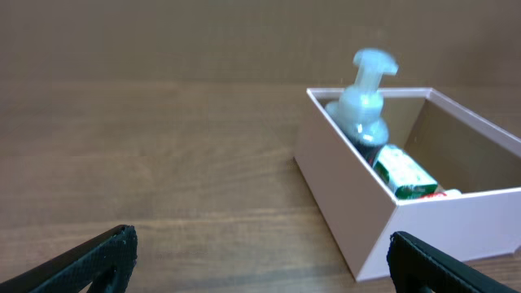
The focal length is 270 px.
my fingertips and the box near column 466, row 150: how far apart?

33.4cm

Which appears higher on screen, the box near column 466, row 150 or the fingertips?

the box near column 466, row 150

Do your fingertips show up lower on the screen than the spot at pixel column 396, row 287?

no

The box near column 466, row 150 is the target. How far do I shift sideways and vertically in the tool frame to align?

24.8cm to the right, 7.1cm down

